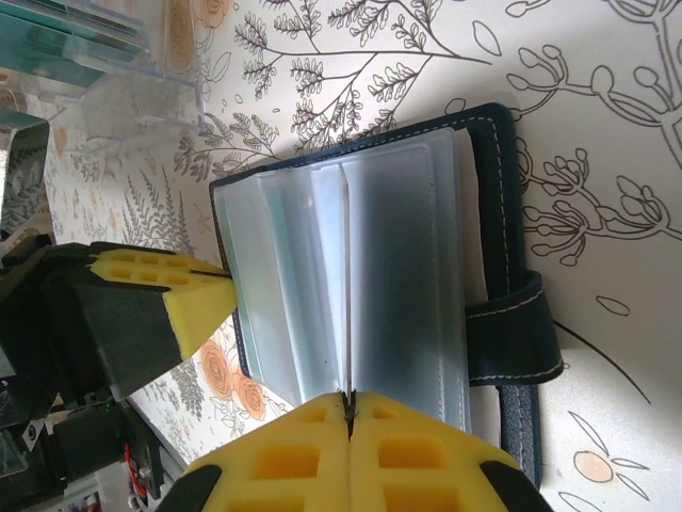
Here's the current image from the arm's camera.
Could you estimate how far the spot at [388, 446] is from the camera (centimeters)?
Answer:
7.0 cm
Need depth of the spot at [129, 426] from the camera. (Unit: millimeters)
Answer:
430 mm
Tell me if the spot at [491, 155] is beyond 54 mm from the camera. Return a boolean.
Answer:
True
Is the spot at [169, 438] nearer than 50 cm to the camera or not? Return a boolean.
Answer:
True
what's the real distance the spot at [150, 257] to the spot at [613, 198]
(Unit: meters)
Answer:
0.191 m
